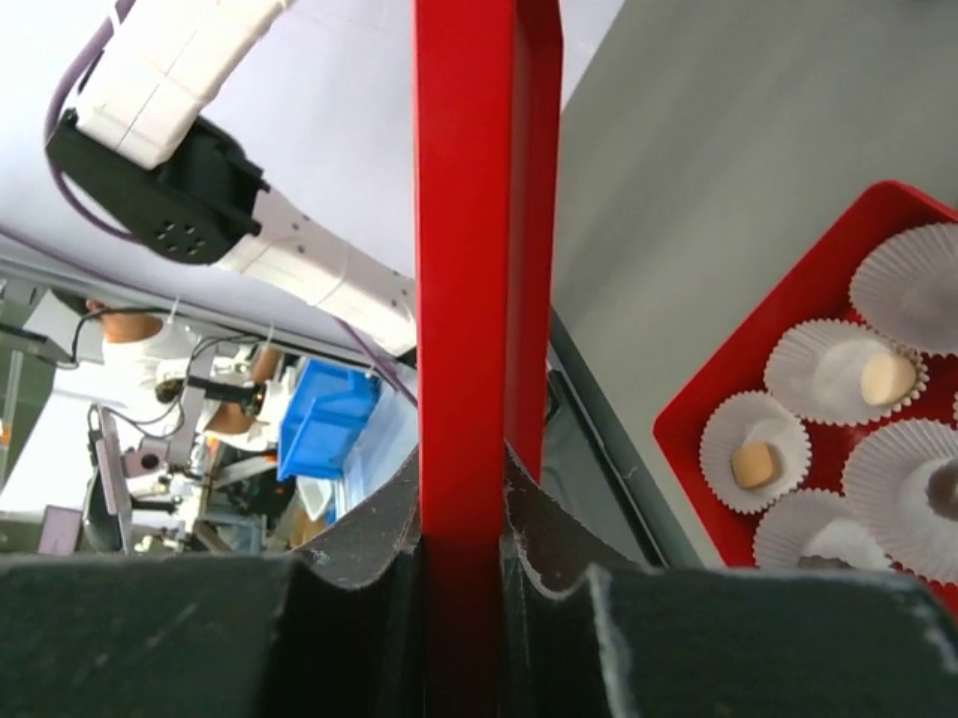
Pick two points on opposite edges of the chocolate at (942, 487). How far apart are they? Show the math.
Real size ≈ 2.3 cm
Edge pixels: (942, 467), (942, 516)
Size in pixels = 516 - 467 = 49 px
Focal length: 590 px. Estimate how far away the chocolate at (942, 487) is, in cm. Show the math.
Distance from the camera = focal length · real size / size in pixels = 590 · 2.3 / 49 = 27.7 cm
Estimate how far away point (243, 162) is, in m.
0.448
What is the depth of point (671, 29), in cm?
58.5
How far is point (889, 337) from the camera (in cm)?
30.6
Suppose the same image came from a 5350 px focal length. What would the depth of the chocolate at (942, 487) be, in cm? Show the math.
Distance from the camera = focal length · real size / size in pixels = 5350 · 2.3 / 49 = 251.1 cm
